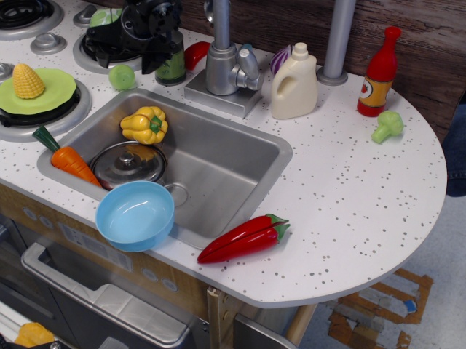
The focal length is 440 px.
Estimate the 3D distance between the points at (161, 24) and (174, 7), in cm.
3.2
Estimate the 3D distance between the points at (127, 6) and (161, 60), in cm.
8.2
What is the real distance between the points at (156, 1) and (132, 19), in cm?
8.0
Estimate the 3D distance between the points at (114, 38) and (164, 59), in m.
0.06
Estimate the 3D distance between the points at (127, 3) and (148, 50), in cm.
5.9
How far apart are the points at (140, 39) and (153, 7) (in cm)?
7.5
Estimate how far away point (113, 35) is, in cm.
50.1
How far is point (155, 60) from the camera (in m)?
0.53
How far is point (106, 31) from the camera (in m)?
0.50
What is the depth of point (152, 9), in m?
0.40
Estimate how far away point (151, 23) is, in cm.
42.4
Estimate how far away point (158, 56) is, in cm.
53.2
